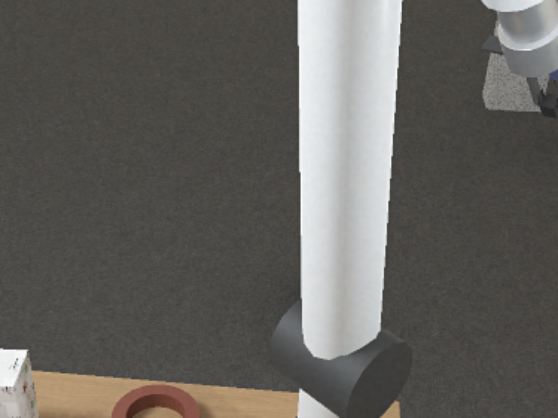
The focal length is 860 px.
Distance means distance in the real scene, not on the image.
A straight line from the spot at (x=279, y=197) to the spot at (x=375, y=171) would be 222 centimetres long.
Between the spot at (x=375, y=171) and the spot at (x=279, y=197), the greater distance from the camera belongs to the spot at (x=279, y=197).
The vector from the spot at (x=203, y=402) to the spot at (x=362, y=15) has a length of 63 centimetres.
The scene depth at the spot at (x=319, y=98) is 72 centimetres.
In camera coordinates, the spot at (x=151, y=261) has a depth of 262 centimetres.
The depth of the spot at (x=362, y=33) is 68 centimetres.
